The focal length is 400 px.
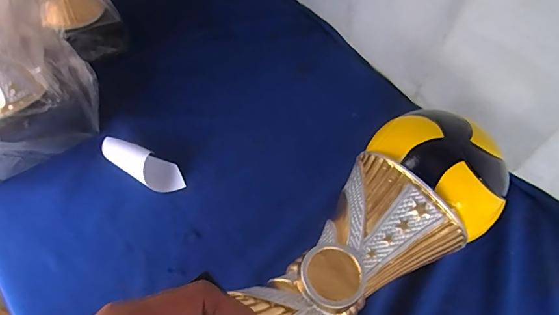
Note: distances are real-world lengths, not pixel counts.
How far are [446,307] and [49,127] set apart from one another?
591 millimetres

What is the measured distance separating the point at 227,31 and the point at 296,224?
18.16 inches

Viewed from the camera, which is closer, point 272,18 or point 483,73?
point 483,73

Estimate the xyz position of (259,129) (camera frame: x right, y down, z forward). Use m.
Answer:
(-0.034, -0.048, 0.683)

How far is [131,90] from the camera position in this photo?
706mm

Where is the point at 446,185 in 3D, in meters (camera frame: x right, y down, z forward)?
(0.192, 0.032, 0.455)

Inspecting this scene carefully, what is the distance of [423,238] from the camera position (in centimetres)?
43.2

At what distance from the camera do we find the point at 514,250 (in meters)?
0.573

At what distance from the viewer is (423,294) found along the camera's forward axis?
527 mm

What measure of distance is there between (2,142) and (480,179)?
0.588 metres

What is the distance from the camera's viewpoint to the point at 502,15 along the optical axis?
1.781 feet

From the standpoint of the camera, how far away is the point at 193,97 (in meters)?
0.712

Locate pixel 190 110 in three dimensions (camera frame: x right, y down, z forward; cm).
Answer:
(-15.6, -8.1, 69.0)

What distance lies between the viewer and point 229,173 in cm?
62.5

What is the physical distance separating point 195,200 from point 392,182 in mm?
292

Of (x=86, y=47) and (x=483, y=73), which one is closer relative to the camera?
(x=483, y=73)

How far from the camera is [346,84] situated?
0.770m

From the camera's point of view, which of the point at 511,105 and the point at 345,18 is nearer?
the point at 511,105

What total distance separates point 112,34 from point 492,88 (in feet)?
2.142

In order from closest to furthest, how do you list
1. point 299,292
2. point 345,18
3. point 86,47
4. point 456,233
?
point 299,292
point 456,233
point 86,47
point 345,18

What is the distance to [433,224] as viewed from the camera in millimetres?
429

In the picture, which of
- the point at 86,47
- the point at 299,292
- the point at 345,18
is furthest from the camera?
the point at 345,18

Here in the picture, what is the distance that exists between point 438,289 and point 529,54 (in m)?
0.342
